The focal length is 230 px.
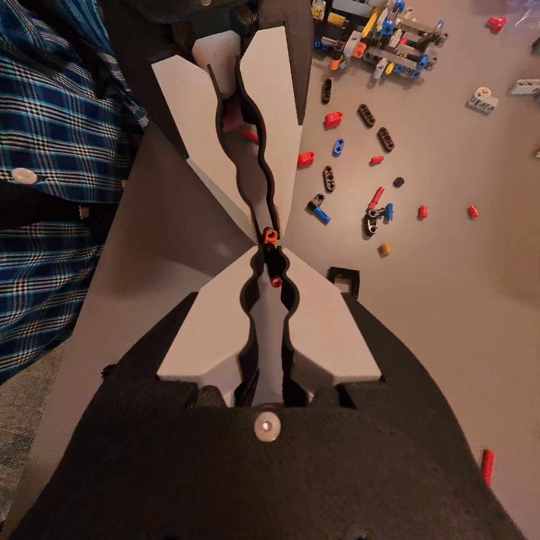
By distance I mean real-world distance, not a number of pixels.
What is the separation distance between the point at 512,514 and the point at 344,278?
0.20 m

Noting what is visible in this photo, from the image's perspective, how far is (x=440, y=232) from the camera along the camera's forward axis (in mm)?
194

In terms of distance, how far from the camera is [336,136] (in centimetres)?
21.1

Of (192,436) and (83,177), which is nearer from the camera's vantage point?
(192,436)

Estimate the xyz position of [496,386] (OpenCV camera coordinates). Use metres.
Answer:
(0.174, 0.090, 0.174)

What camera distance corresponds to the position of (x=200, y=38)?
0.373ft

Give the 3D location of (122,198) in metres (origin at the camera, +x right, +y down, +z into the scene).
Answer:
(-0.134, -0.064, 0.206)

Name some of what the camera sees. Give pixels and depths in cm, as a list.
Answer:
- part-built lego assembly [382,46]: 21.8 cm

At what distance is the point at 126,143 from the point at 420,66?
0.904 ft

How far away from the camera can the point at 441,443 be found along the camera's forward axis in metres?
0.05

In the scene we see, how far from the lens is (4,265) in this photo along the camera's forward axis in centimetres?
13.3

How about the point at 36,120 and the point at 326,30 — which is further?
the point at 326,30

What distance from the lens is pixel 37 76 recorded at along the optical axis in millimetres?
141

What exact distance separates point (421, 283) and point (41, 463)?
32.8 cm

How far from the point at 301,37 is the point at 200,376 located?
0.15 meters

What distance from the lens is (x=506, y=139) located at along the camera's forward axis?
20.6 centimetres

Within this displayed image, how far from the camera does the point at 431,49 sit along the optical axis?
0.20 metres

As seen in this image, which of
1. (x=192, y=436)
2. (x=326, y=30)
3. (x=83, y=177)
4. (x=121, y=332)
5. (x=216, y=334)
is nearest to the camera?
(x=192, y=436)
